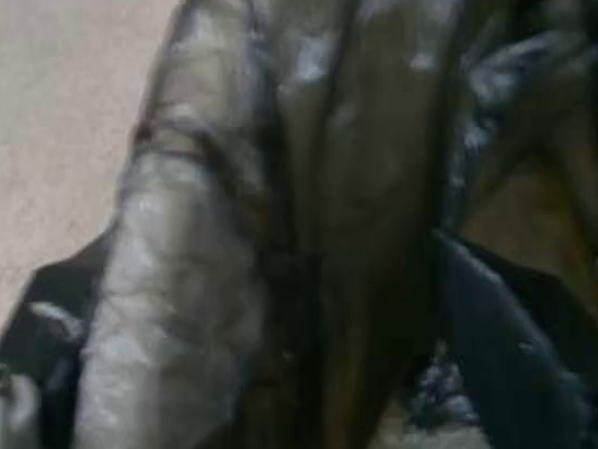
The distance between the lens and the point at [23, 204] is 35.6 cm.
The range from the camera to the point at [411, 440] is 29.5 cm.
Measured from the camera, the point at [34, 220] is 35.1 cm away.
Depth comparison of the point at [403, 440] and the point at [82, 157]: the farther is the point at [82, 157].
The point at [141, 73] appears at a camera distance of 40.2 cm.
The depth of the point at [149, 6] is 42.7 cm.
